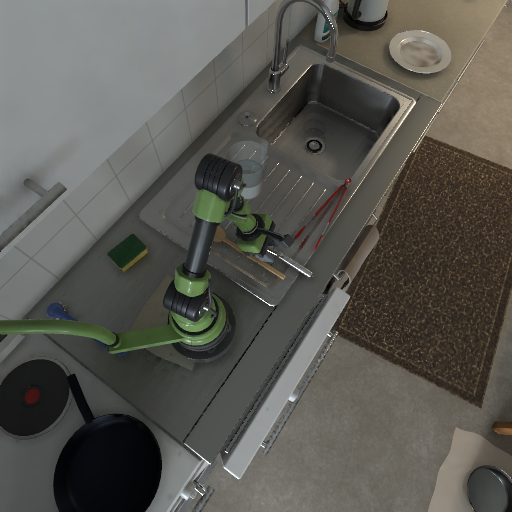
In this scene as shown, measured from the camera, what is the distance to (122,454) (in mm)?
868

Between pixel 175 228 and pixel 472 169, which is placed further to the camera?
pixel 472 169

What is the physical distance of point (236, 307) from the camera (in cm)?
102.0

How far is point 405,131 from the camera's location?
4.222ft

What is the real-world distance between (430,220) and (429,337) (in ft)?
2.30

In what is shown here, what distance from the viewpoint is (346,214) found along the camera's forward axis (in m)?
1.15

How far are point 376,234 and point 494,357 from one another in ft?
4.00

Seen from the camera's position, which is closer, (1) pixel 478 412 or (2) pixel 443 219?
(1) pixel 478 412

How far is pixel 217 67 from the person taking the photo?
113.8cm

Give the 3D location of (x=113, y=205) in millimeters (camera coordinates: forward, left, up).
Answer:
(1069, 413, 146)

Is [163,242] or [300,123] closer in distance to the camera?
[163,242]

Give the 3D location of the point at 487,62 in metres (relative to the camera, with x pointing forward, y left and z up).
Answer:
(2.737, -1.718, 1.436)

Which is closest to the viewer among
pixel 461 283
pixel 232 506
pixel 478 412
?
pixel 232 506

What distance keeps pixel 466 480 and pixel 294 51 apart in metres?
1.94

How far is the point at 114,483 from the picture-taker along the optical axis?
0.84 m

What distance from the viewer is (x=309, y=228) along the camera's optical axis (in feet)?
3.69

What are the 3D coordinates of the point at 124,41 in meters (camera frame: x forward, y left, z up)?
(0.401, 0.143, 0.233)

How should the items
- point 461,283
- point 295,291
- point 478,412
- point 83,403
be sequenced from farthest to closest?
1. point 461,283
2. point 478,412
3. point 295,291
4. point 83,403

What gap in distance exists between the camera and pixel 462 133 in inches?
96.72

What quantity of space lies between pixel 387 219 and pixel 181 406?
1.69 meters

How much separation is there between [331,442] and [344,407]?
0.17m

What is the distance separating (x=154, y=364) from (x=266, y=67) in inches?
44.61

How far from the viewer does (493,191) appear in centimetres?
226.8
